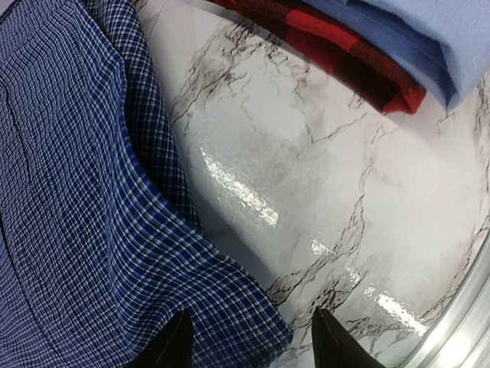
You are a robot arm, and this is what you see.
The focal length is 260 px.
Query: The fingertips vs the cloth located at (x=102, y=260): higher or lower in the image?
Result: lower
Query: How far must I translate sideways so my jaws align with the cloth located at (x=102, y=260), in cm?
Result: left by 10cm
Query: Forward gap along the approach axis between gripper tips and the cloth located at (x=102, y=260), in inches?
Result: about 2in
